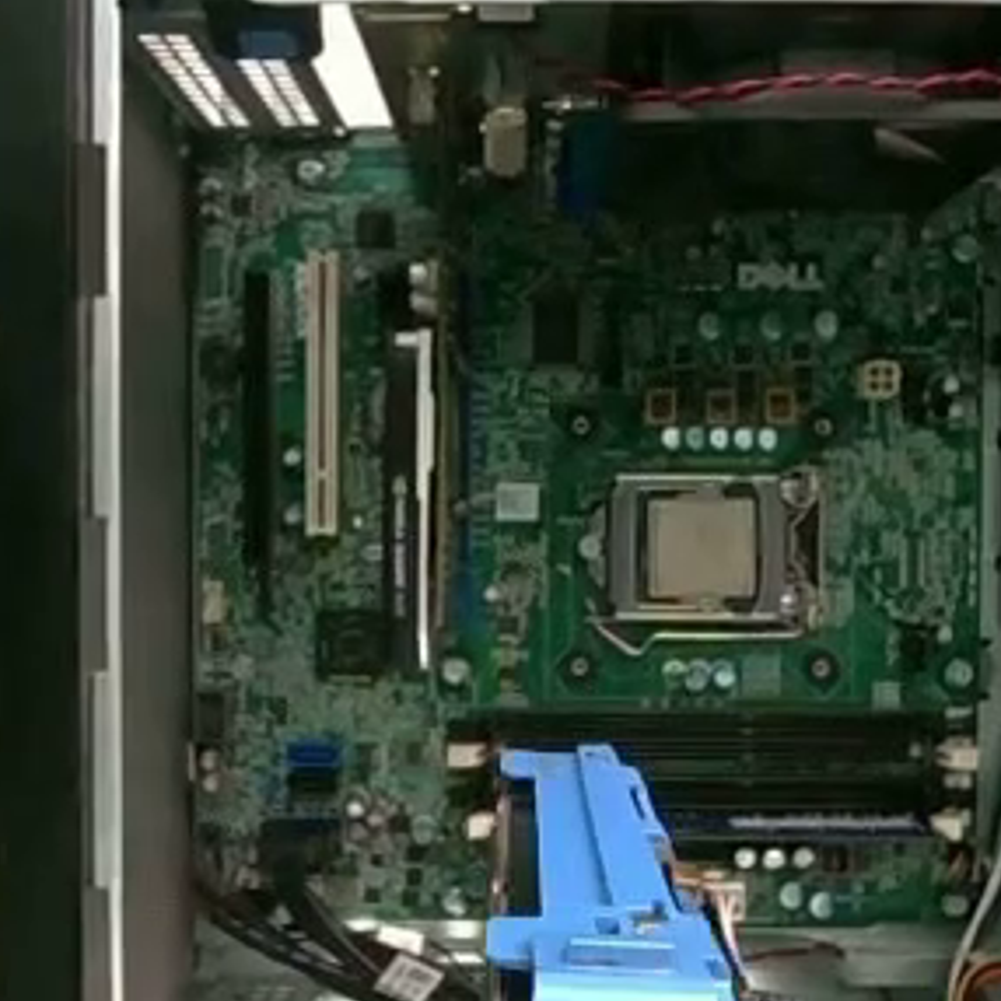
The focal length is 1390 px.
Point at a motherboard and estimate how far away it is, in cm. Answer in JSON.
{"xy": [558, 474], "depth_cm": 43.0}
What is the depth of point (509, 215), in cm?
42.9
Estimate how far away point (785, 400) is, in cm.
42.4
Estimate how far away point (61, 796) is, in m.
0.278
